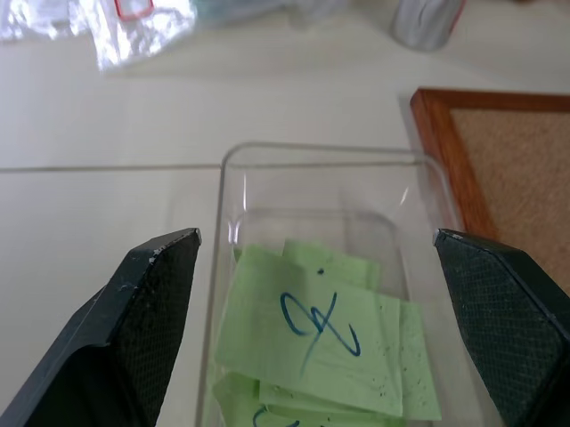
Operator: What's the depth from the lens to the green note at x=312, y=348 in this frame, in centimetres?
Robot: 14.2 cm.
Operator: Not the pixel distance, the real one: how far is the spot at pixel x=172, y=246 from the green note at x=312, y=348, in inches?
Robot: 3.4 in.
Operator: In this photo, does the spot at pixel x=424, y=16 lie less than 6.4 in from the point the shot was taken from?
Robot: No.
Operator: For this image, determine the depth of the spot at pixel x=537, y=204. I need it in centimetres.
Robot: 21.3 cm.
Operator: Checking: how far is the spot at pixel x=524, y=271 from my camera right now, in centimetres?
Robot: 6.9 cm.
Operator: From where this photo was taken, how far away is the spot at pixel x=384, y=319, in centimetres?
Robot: 15.3 cm.
